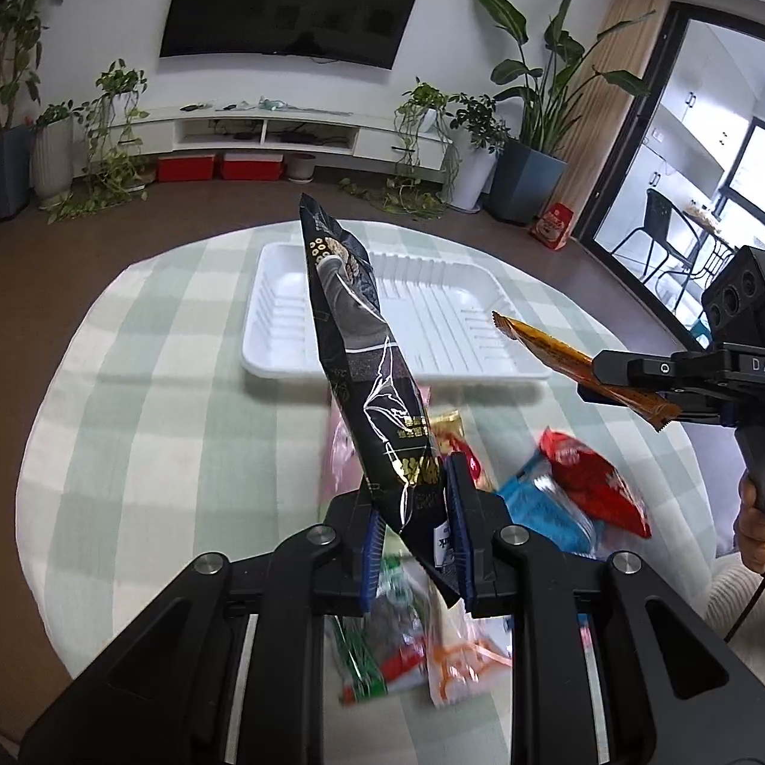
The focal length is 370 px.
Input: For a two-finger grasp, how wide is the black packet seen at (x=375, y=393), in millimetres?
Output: Approx. 23 mm.
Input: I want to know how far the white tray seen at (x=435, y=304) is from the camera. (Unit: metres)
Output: Approx. 0.415 m.
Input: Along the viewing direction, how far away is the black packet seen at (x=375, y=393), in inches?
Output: Approx. 4.0 in.
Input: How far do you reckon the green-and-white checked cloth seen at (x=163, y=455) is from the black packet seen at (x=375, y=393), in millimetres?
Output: Approx. 190 mm.
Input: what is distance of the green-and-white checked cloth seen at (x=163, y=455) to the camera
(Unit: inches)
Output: Approx. 7.8 in.
